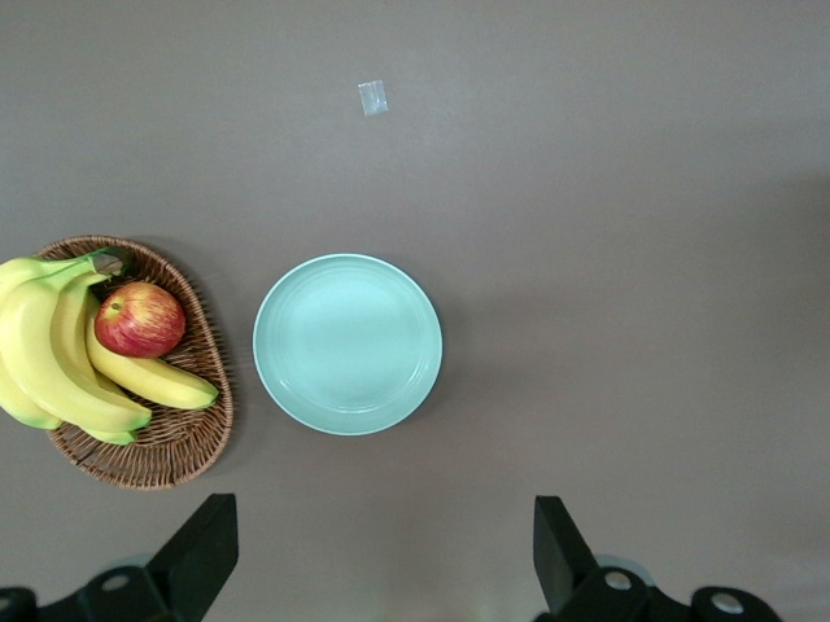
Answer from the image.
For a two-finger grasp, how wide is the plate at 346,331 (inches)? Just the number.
7.8
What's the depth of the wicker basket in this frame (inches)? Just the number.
22.3
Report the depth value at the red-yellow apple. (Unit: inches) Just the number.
18.3
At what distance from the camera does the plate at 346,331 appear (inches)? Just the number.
21.5
